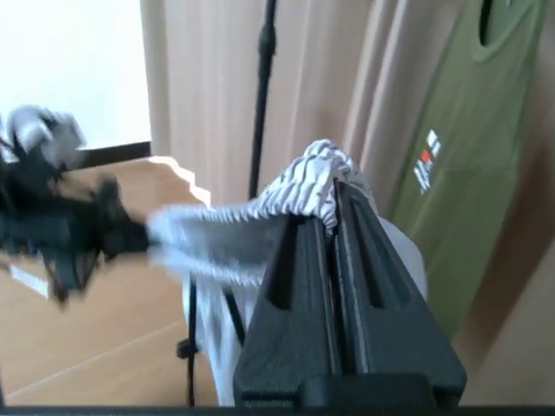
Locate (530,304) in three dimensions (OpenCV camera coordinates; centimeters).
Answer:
(39.6, 15.1, 55.9)

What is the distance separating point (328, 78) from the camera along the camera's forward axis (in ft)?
2.348

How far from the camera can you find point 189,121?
4.361 ft

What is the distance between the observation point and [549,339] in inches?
21.53

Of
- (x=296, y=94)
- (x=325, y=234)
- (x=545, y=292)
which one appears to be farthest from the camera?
(x=296, y=94)

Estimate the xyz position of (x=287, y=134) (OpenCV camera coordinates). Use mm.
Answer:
(27, -181, 931)

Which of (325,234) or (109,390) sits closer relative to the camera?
(325,234)

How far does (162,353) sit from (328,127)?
78.6 centimetres

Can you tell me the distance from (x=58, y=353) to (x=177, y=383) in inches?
15.00

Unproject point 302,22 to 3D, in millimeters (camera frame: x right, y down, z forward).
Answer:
(53, -388, 780)

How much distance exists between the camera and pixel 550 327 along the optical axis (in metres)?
0.541

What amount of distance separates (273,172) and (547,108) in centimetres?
67.8

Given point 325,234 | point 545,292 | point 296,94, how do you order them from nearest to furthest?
point 325,234 → point 545,292 → point 296,94

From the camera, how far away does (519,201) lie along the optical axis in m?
0.545

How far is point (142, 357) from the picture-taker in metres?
1.072

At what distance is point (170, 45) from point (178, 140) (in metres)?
0.340

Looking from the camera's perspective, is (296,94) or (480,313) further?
(296,94)

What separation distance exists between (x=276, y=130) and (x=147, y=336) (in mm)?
718

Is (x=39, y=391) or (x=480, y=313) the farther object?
(x=39, y=391)

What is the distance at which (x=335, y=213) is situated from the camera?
10.7 centimetres

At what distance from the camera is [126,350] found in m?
1.093

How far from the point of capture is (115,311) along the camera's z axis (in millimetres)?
1214

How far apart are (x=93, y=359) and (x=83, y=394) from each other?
0.344 ft
